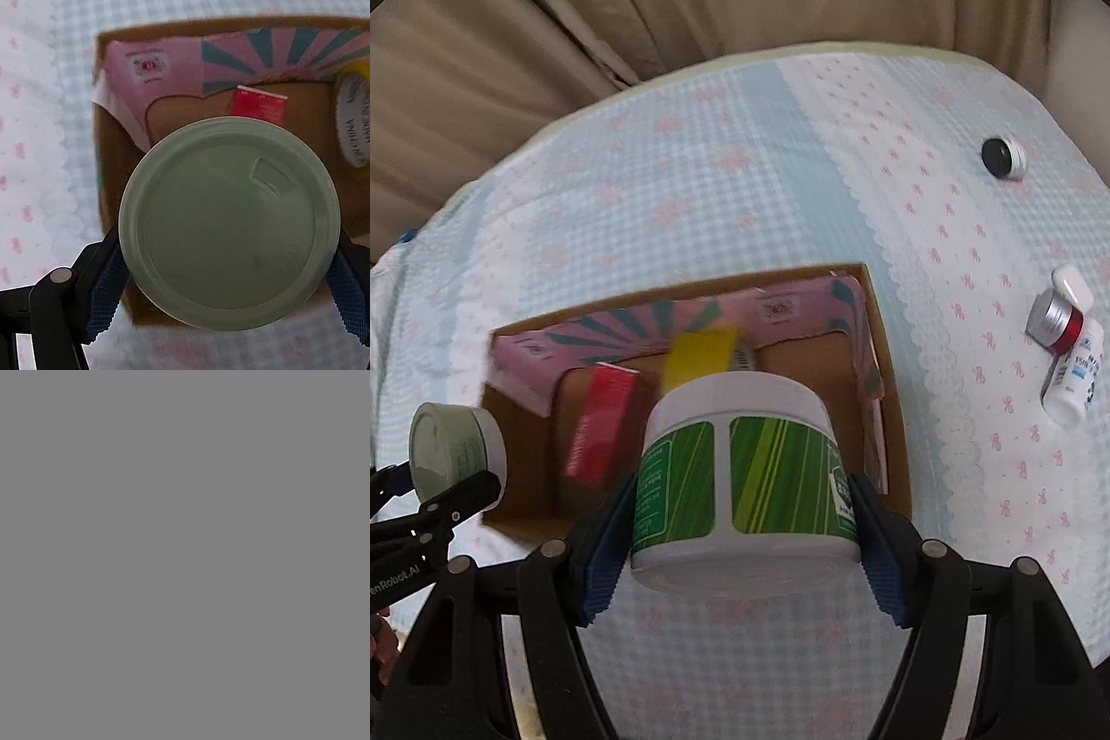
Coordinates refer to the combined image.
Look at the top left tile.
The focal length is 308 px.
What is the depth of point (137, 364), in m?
0.193
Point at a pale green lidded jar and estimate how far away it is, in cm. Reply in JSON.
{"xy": [228, 224], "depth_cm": 9.2}
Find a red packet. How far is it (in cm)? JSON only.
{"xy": [261, 102], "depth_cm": 22.2}
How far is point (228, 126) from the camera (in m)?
0.095
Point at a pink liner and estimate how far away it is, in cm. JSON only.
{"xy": [149, 68], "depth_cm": 19.6}
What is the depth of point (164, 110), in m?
0.243
